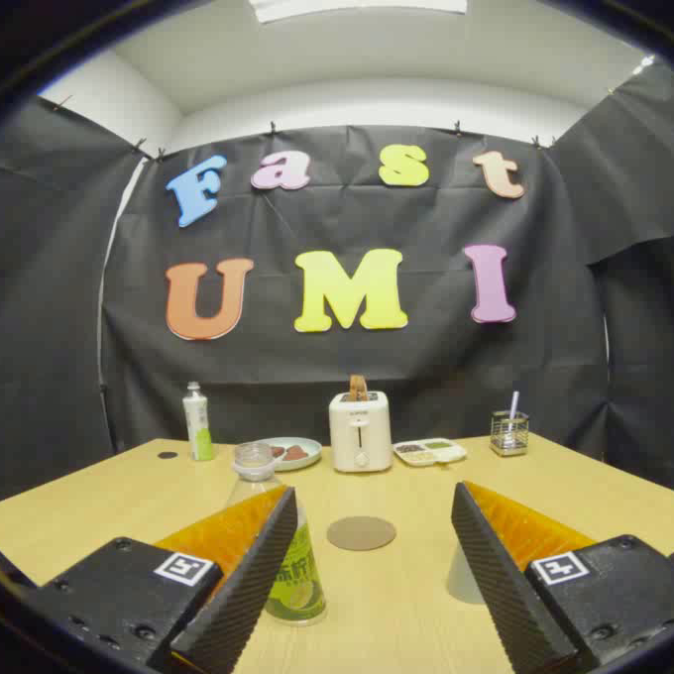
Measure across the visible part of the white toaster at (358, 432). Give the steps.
True size ≈ 11.9 cm
Opposite edges: (330, 434), (389, 430)
Size in pixels = √((389 − 330)² + (434 − 430)²) = 59 px
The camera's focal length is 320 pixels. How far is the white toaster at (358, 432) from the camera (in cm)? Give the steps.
Distance = focal length × true size ÷ size in pixels = 320 × 11.9 ÷ 59 = 64.5 cm
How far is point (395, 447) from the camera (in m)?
0.73
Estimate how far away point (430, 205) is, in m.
0.95
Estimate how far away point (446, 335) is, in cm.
92.1
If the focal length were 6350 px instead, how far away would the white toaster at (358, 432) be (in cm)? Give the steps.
Distance = focal length × true size ÷ size in pixels = 6350 × 11.9 ÷ 59 = 1280.8 cm
